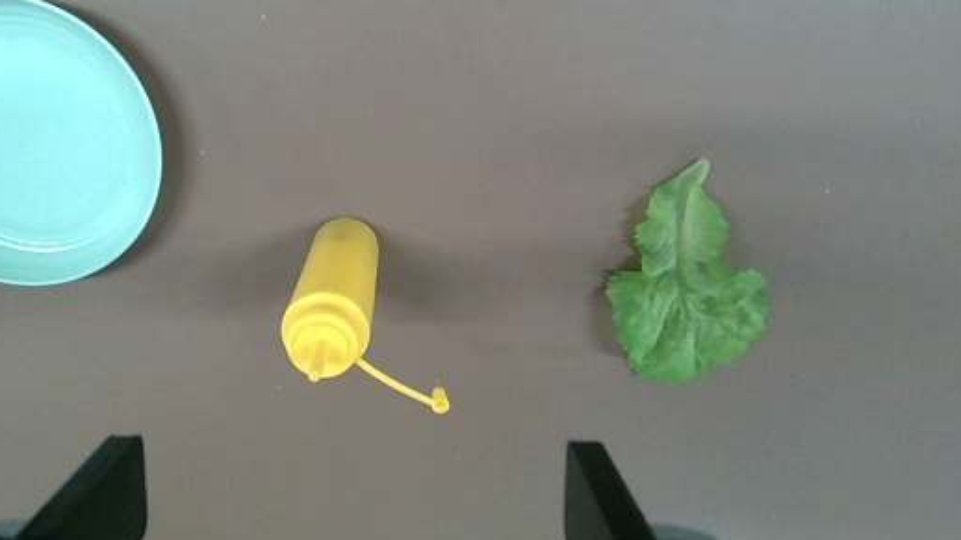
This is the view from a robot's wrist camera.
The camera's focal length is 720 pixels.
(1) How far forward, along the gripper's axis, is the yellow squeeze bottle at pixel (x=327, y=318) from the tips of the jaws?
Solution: 20.8 cm
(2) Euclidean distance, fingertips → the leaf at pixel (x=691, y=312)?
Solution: 42.2 cm
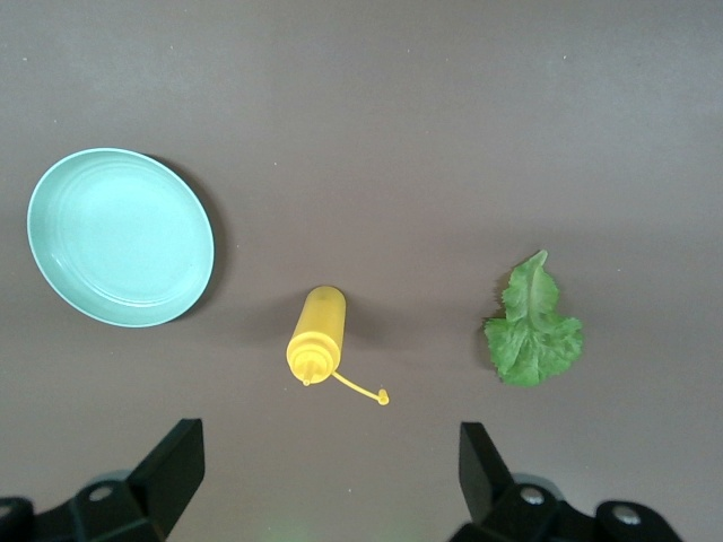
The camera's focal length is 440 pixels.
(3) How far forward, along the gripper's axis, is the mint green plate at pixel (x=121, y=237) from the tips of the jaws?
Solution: 33.5 cm
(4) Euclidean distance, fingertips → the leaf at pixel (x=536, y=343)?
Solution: 42.2 cm
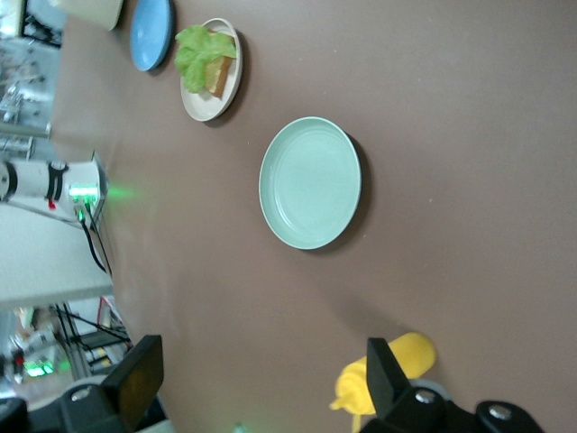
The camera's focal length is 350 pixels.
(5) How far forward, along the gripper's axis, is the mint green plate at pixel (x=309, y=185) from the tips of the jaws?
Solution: 39.1 cm
